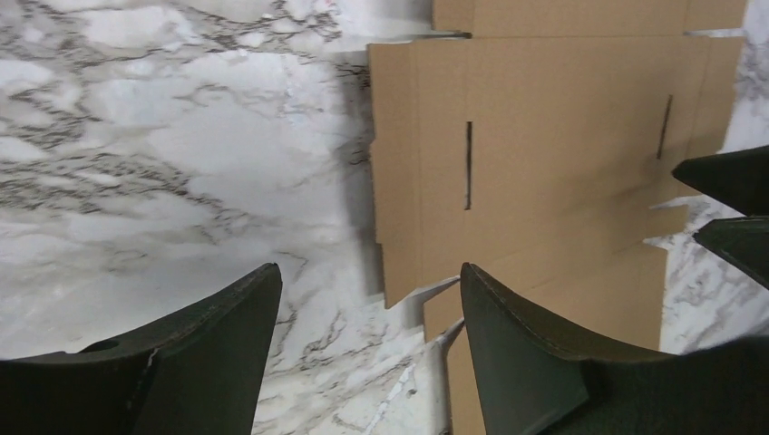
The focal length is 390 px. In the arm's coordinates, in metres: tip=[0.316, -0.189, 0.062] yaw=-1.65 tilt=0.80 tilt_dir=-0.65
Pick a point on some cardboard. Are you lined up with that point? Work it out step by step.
Cardboard: at (540, 126)
Spot straight below the gripper: (323, 242)
Offset right in the image ≈ 0.138 m
Offset up in the image ≈ 0.055 m
Image right, in the arm's axes = (cos(yaw), sin(yaw)) = (cos(-1.65), sin(-1.65)) = (-0.079, -0.997)
Image up, in the arm's axes = (-sin(yaw), cos(yaw)) = (0.997, -0.079)
Move = offset right * image right + offset up * image up = 0.138 * (-0.079, -0.997) + 0.055 * (0.997, -0.079) = (0.044, -0.142) m
Goal = tip + move = (0.316, -0.189) + (0.044, -0.142) = (0.360, -0.331) m
Distance to move = sqrt(0.044^2 + (-0.142)^2) = 0.149 m
Lined up (within 0.02 m)? 0.149 >= 0.02, so no
